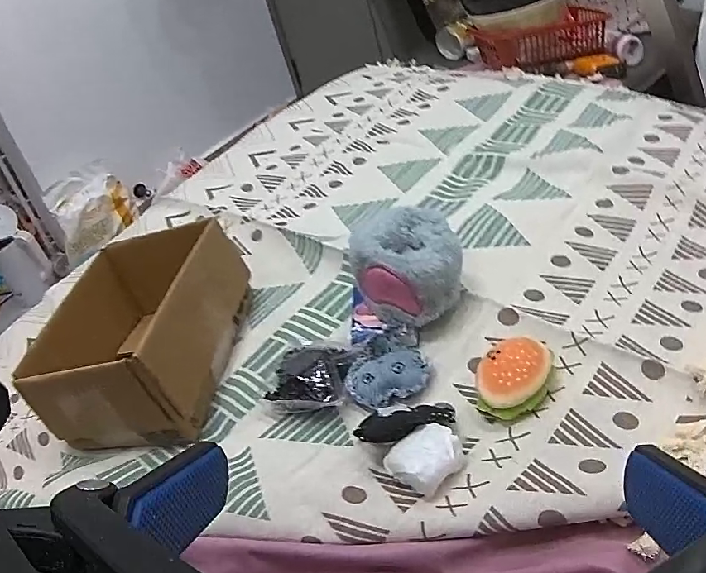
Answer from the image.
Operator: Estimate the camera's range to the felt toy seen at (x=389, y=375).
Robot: 0.451 metres.
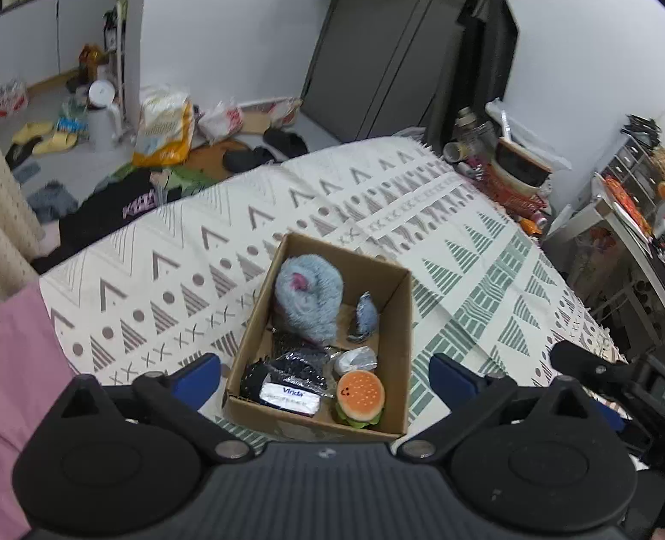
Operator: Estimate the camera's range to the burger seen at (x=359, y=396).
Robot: 0.302 metres.
